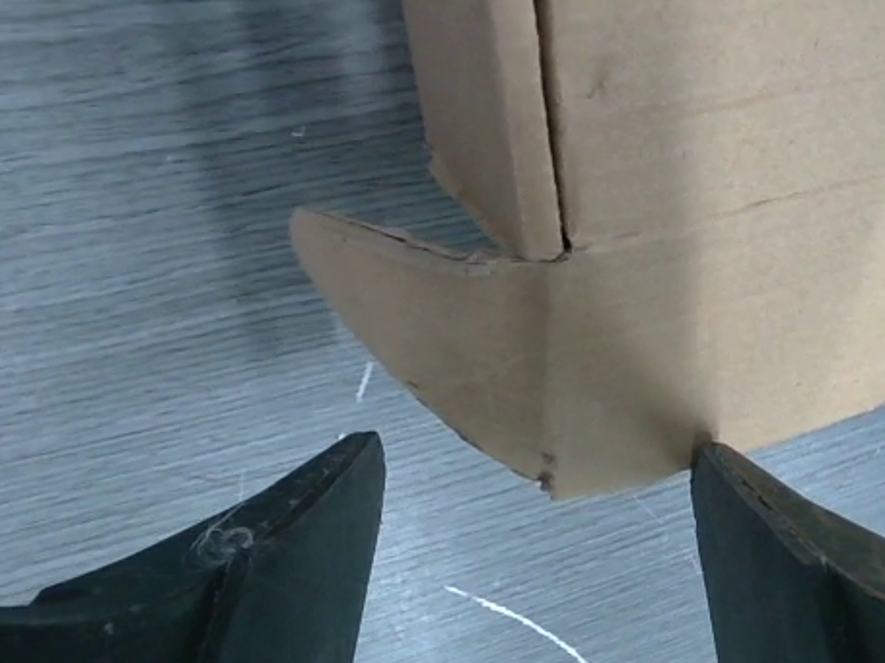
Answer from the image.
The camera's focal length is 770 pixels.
how far sideways is the box seen at [806, 158] from the tool tip
Measure in meters. Use signs: + is right. -> +0.042
Along the approach direction, how far is the box seen at [806, 158] past the fingertips? Measure in meters. -> 0.014
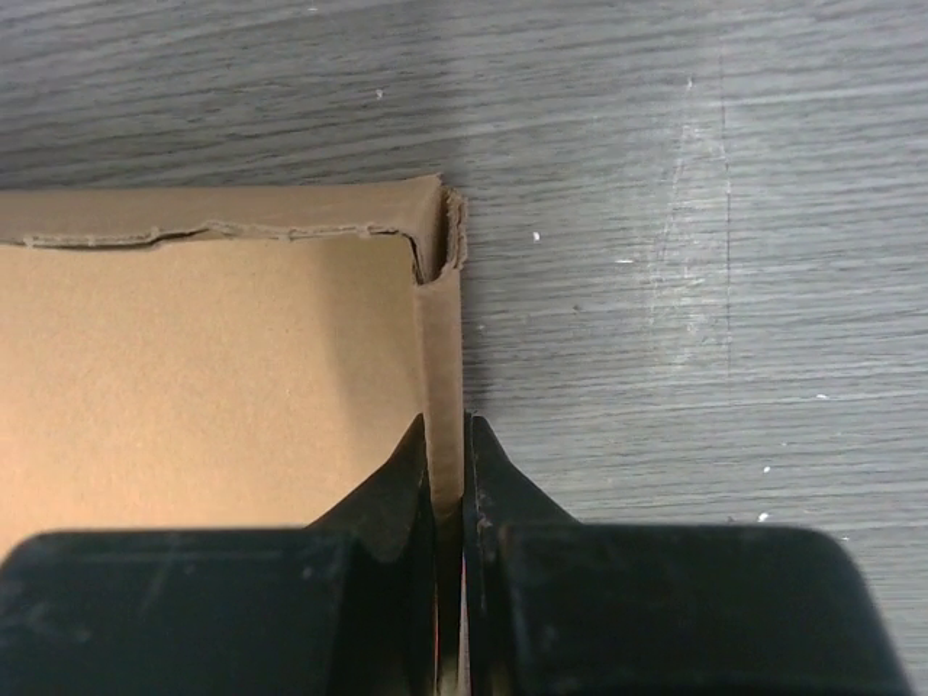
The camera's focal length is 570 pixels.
how far sideways is the box seen at [221, 354] from the tool tip
Measure in meters. Use signs: + is right. -> -0.059
Along the approach direction, how far is the box seen at [221, 354] past the fingertips? Measure in meters. -> 0.012
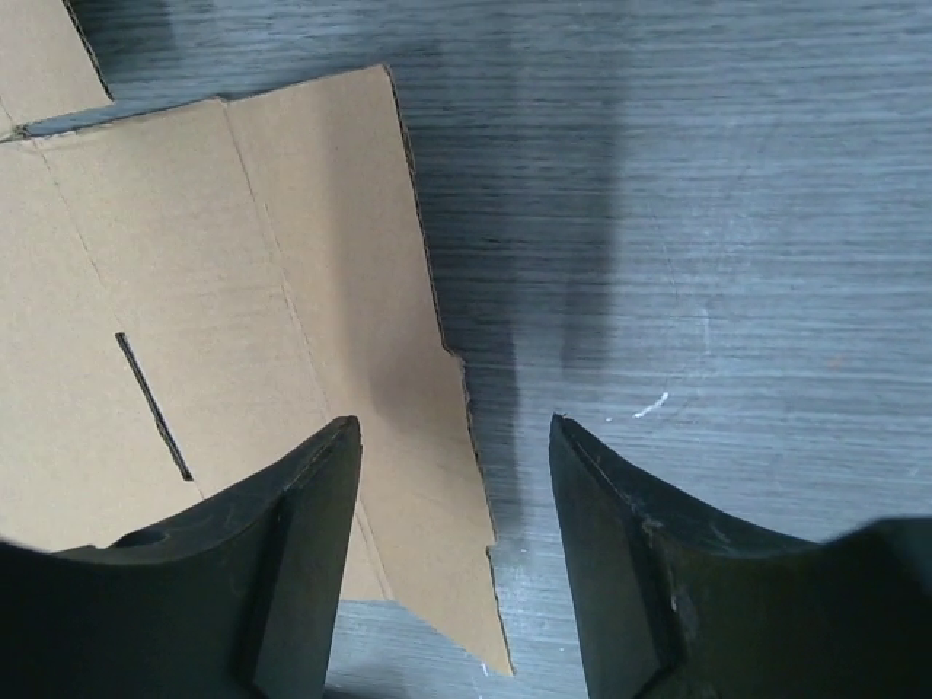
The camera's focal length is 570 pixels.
how far sideways is the box seen at [219, 291] from the tool tip
Measure in meters. Count right as positive. -> -0.070
Along the approach direction, how far is the box seen at [219, 291] past the fingertips? Measure in meters. -> 0.043
